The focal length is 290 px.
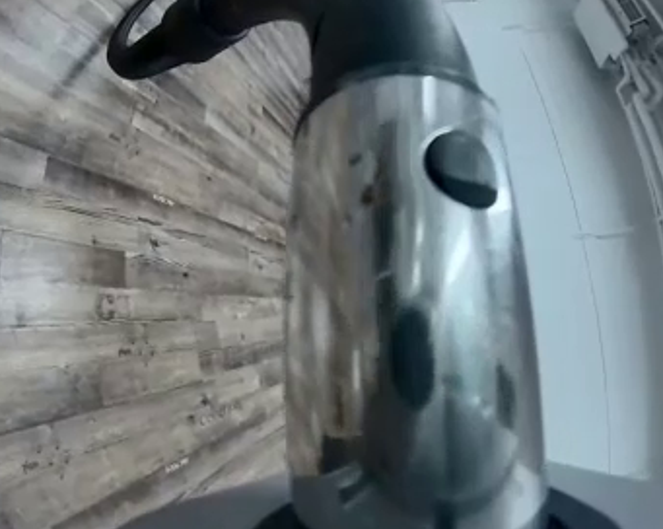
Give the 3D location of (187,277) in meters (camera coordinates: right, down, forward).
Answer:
(-0.484, 0.034, 0.994)

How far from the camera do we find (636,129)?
1.533 meters

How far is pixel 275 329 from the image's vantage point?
4.559 ft

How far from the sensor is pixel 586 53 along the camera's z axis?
2131mm

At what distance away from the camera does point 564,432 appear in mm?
1727

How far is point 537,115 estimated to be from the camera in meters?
2.275

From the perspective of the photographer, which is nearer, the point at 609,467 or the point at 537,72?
the point at 609,467

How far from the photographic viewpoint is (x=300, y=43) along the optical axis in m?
2.307

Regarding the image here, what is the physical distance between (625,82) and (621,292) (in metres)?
1.964

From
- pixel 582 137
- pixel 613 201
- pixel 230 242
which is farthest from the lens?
pixel 582 137

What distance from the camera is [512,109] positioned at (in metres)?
2.384

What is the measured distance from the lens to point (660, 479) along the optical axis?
1.171 m

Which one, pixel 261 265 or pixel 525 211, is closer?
pixel 261 265

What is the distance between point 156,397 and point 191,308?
0.308m

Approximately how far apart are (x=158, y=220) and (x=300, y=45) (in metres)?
2.217

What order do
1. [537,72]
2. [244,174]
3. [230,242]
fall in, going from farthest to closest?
1. [537,72]
2. [244,174]
3. [230,242]

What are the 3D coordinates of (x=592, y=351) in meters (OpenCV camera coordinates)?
(2.166, 0.705, 1.758)

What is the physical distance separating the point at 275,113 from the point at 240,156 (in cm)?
56.4

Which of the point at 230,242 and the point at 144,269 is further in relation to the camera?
the point at 230,242

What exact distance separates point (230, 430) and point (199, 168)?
956 mm

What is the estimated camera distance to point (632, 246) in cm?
173.2

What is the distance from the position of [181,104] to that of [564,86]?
3335mm

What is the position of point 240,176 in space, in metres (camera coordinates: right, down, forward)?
(-0.426, -0.404, 1.378)
